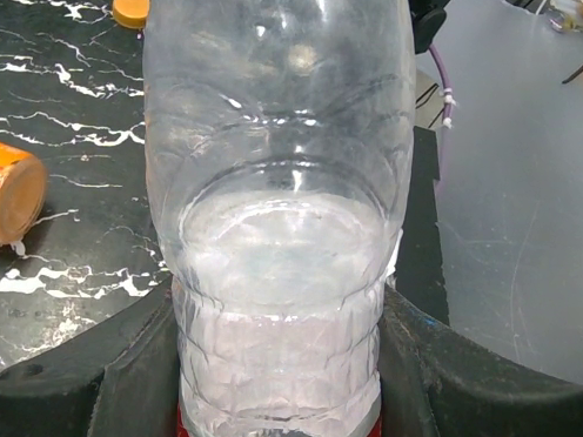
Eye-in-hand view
deeper of the spot at 457,14 and the spot at 205,61 = spot at 457,14
which farther the spot at 466,249 or the spot at 320,120 = spot at 466,249
nearer of the spot at 394,81 and the spot at 562,111 = spot at 394,81
